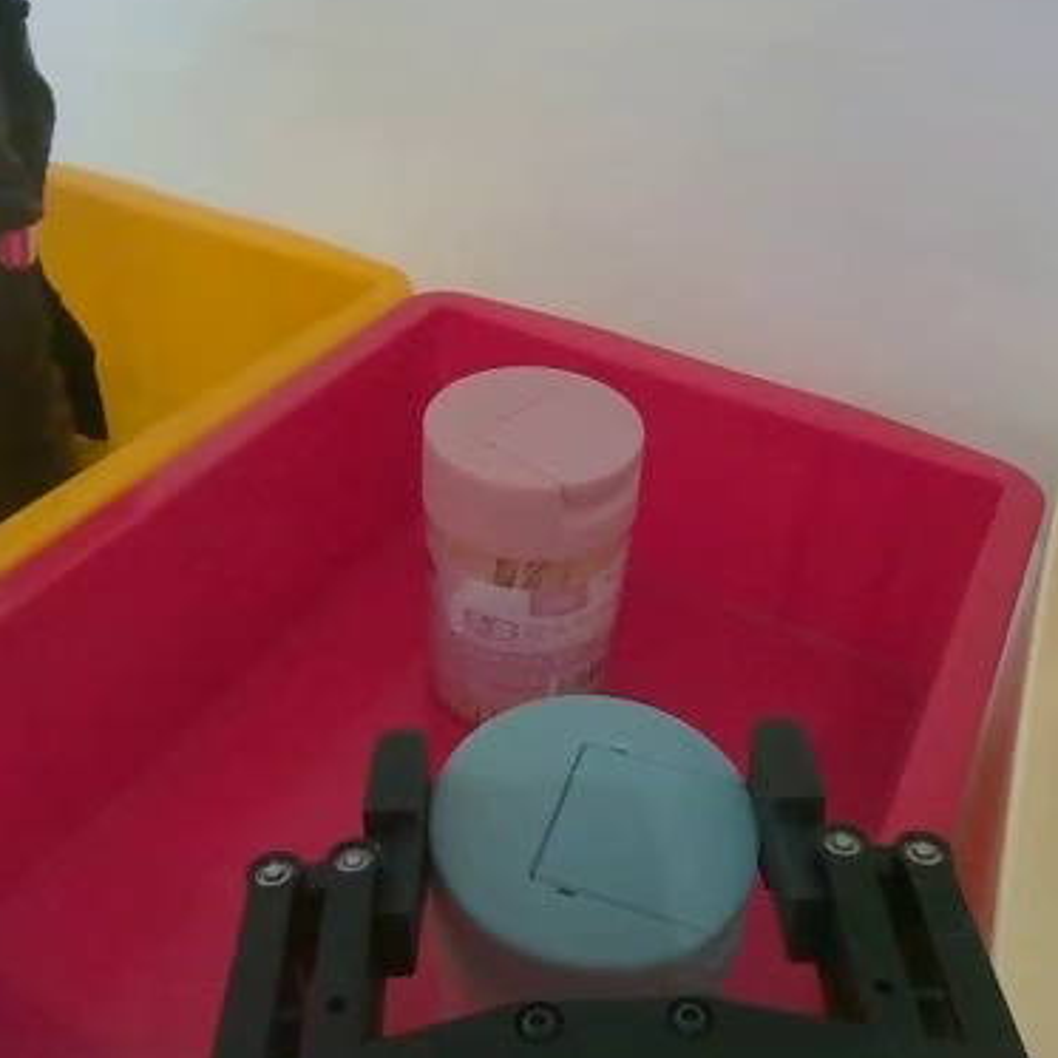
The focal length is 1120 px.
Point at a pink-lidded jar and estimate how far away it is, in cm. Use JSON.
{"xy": [529, 540], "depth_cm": 24.0}
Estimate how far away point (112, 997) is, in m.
0.223
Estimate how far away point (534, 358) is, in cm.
31.1
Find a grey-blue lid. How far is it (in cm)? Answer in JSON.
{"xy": [591, 838], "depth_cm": 16.3}
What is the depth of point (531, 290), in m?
0.428
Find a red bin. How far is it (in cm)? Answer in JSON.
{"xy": [202, 696], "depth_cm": 27.6}
